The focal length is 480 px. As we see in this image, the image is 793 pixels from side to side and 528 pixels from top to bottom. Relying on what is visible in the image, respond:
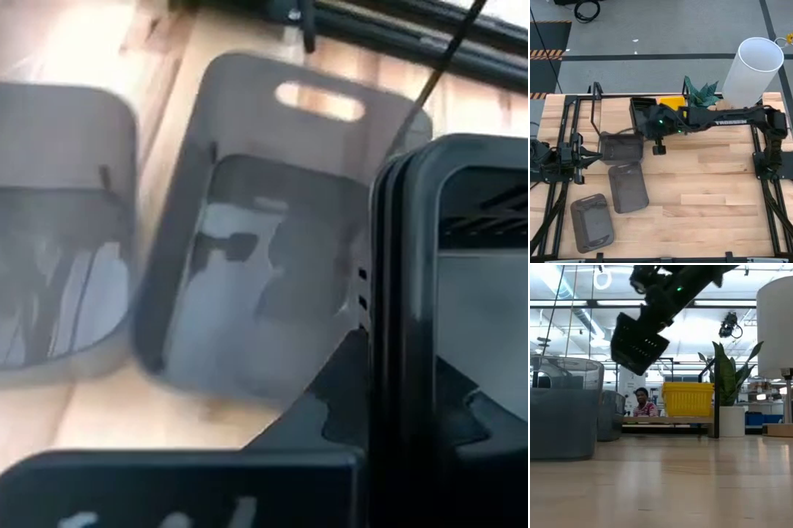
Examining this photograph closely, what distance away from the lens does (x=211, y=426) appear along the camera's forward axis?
0.27 m

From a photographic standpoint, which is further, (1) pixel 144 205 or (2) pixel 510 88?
(2) pixel 510 88

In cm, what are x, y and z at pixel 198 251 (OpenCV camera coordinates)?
(-4.1, -0.8, 32.5)

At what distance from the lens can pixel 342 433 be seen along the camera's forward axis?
6.1cm

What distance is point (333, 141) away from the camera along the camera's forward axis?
377 mm

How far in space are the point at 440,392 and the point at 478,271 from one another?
0.09 m

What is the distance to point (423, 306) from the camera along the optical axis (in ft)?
0.23

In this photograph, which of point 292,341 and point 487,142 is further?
point 292,341

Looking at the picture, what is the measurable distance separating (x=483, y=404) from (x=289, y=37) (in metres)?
0.42

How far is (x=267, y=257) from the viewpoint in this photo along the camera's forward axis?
331 millimetres

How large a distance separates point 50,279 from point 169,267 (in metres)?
0.07

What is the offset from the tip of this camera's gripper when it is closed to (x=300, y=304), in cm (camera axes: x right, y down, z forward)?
(-0.2, 0.8, 21.3)

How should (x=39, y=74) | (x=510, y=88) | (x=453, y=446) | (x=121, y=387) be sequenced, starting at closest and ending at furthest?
(x=453, y=446) < (x=121, y=387) < (x=39, y=74) < (x=510, y=88)

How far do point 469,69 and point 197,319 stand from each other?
1.147 ft

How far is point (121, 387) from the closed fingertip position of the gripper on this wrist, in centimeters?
20.7

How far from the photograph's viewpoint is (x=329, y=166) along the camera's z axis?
1.210 ft

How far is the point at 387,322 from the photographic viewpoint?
0.250 ft

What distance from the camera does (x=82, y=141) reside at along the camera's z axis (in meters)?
0.35

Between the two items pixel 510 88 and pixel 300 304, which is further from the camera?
pixel 510 88

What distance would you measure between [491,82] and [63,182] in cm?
38.6

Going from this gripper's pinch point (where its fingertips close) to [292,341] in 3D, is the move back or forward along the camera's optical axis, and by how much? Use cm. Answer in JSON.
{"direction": "forward", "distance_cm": 20.1}

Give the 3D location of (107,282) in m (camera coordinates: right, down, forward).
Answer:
(-0.093, 0.011, 0.305)

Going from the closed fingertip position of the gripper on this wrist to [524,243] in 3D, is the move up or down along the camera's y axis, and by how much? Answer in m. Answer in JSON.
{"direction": "up", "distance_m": 0.026}

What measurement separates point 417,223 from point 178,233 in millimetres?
258

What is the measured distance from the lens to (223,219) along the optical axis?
33.9 cm

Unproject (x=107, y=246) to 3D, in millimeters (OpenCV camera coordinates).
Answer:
(-96, -10, 316)

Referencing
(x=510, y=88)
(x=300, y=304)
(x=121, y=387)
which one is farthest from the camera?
(x=510, y=88)
